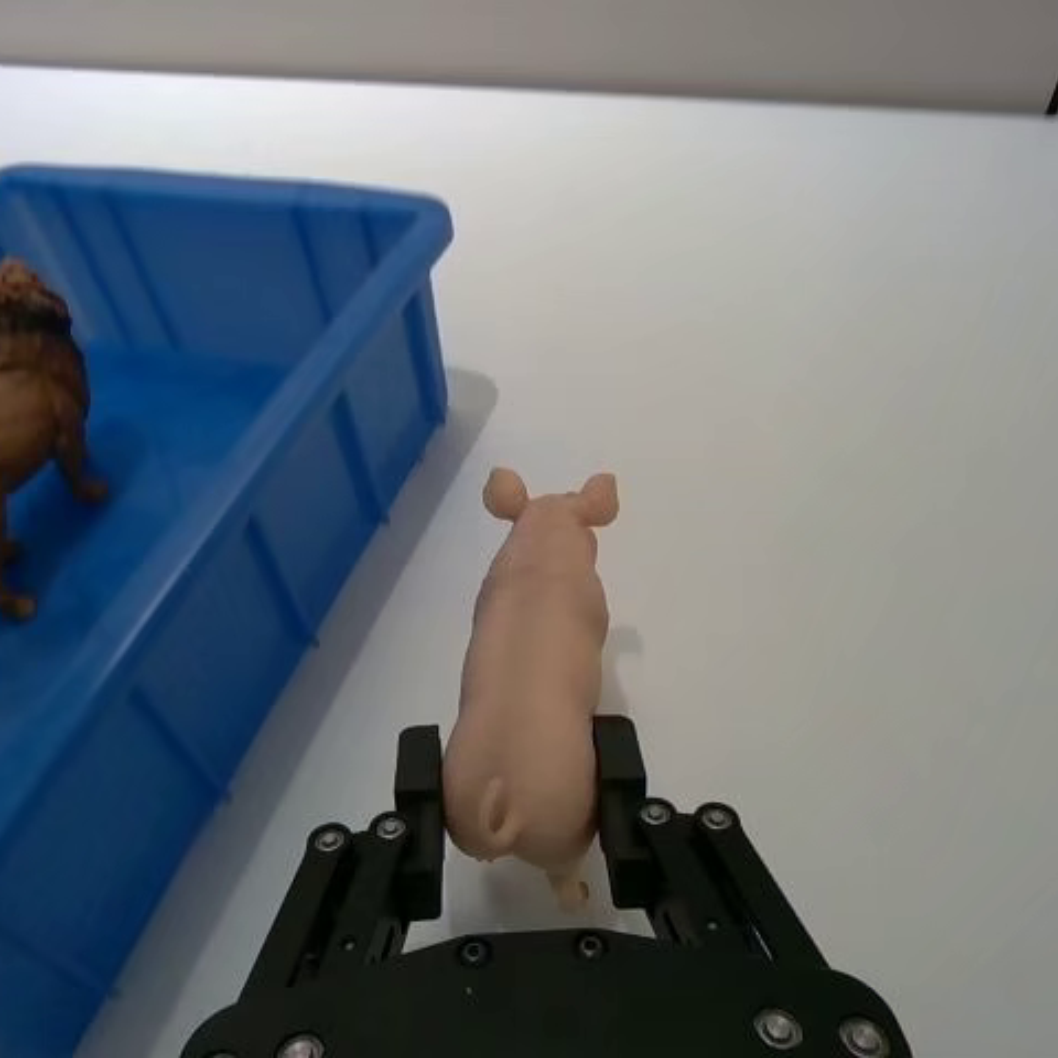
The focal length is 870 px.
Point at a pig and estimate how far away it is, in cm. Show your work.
Pixel: (519, 761)
Edges: (462, 683), (599, 692)
Span in pixels = √((599 - 462)² + (692 - 683)²) = 137 px
Real span ≈ 2.7 cm
Depth = focal length × real span / span in pixels = 870 × 2.7 / 137 = 17.1 cm
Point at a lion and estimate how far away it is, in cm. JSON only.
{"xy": [18, 417], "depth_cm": 24.5}
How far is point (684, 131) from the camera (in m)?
0.417
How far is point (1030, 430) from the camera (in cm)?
26.5
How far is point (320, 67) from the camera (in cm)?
50.3
